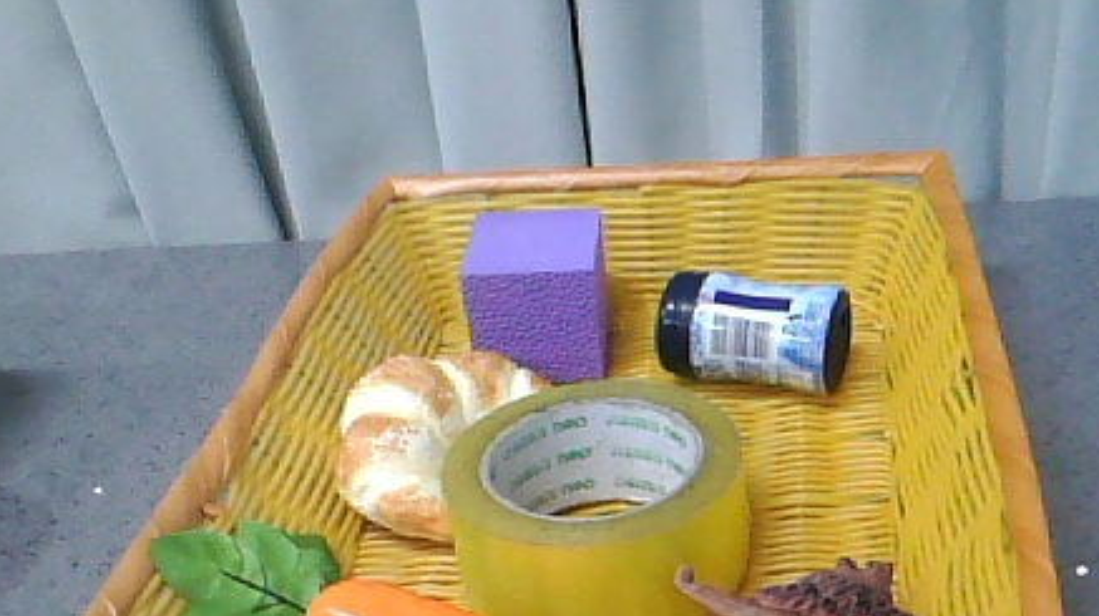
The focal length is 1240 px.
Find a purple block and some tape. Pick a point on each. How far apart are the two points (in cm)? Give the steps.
Purple block: pixel (536, 285), depth ≈ 54.2 cm
Tape: pixel (592, 486), depth ≈ 50.4 cm
Gap in the image plane ≈ 9.1 cm
Depth gap = 54.2 − 50.4 = 3.8 cm
Distance = √(gap in the image plane² + depth gap²) = √(9.1² + 3.8²) = 9.9 cm
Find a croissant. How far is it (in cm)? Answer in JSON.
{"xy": [413, 403], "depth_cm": 49.8}
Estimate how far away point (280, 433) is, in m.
0.501
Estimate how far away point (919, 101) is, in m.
0.705
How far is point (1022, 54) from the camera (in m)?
0.689
